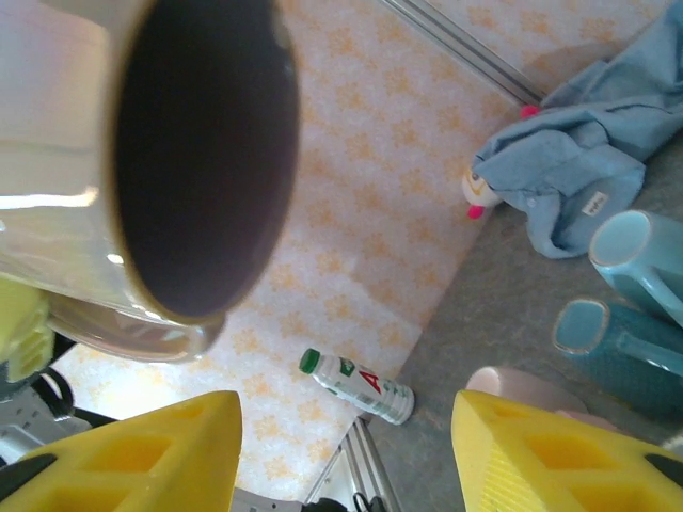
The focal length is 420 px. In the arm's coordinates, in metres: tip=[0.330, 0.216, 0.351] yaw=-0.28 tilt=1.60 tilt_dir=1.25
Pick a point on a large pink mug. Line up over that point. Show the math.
Large pink mug: pixel (203, 148)
Where the gripper would land: (347, 409)
Offset right in the image ≈ 0.013 m (measured in the arm's xy plane; from this camera angle, the point appears left of the landing spot)
Offset up in the image ≈ 0.065 m
Image right, in the arm's axes = (cos(yaw), sin(yaw)) = (cos(-0.28), sin(-0.28)) = (0.961, -0.276)
Image up, in the arm's axes = (-sin(yaw), cos(yaw)) = (0.276, 0.961)
Move = offset right * image right + offset up * image up = 0.013 * (0.961, -0.276) + 0.065 * (0.276, 0.961) = (0.030, 0.059) m
New position = tip + move = (0.330, 0.216) + (0.030, 0.059) = (0.360, 0.275) m
Length of the move = sqrt(0.030^2 + 0.059^2) = 0.066 m
Lined up before the move (within 0.02 m)? 0.066 >= 0.02, so no
